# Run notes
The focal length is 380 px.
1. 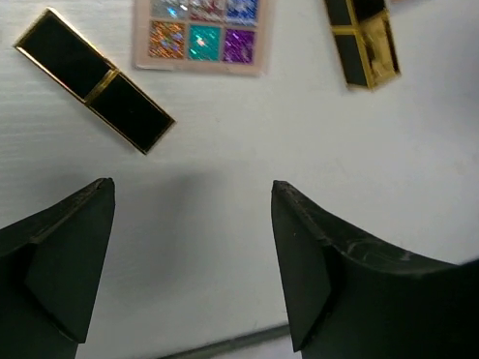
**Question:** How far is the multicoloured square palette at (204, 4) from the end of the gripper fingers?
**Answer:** 97 millimeters

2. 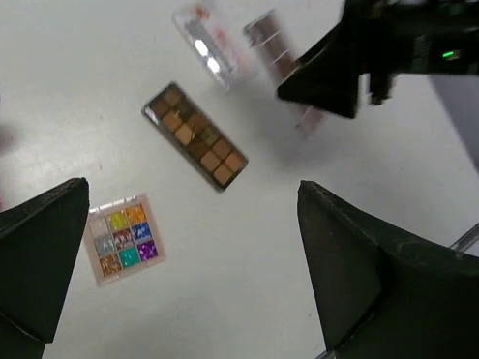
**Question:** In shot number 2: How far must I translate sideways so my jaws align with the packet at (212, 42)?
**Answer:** 13 millimeters to the right

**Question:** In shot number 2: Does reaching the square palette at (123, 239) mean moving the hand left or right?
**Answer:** Left

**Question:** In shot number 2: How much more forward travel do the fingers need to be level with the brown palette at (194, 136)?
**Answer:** 201 millimeters

